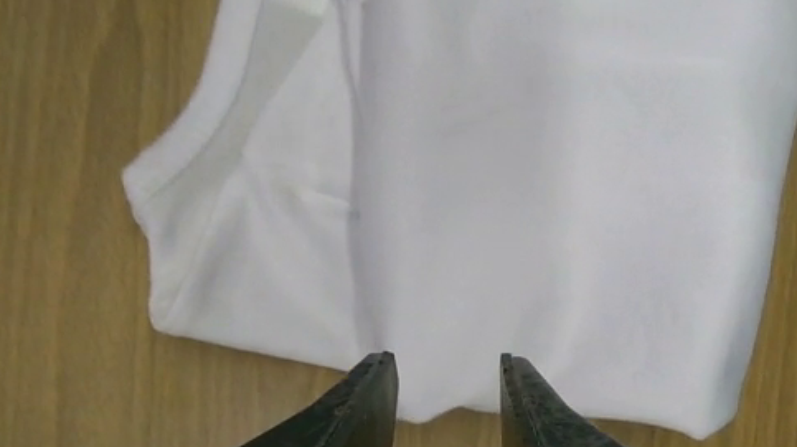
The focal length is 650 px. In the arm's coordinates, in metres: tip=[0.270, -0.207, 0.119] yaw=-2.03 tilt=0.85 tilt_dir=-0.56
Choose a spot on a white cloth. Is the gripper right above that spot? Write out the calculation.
White cloth: at (568, 71)
Where the gripper would land: (429, 333)
Offset right in the image ~ 0.049 m
Offset up in the image ~ 0.091 m
Image right, in the arm's axes = (cos(yaw), sin(yaw)) = (cos(-2.03), sin(-2.03)) = (-0.443, -0.896)
Image up, in the arm's axes = (-sin(yaw), cos(yaw)) = (0.896, -0.443)
Move = offset right * image right + offset up * image up = 0.049 * (-0.443, -0.896) + 0.091 * (0.896, -0.443) = (0.060, -0.084) m
Goal = tip + move = (0.270, -0.207) + (0.060, -0.084) = (0.330, -0.291) m
Length of the move = sqrt(0.060**2 + (-0.084)**2) = 0.103 m
Lined up (within 0.02 m)? 0.103 >= 0.02, so no
